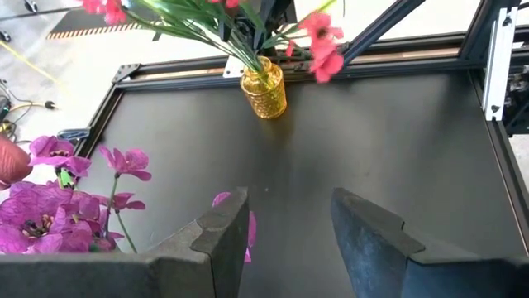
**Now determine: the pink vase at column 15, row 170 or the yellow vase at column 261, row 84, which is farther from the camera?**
yellow vase

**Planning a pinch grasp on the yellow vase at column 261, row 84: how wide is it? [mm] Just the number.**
69

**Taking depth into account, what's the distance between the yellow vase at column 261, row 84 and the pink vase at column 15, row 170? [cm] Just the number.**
33

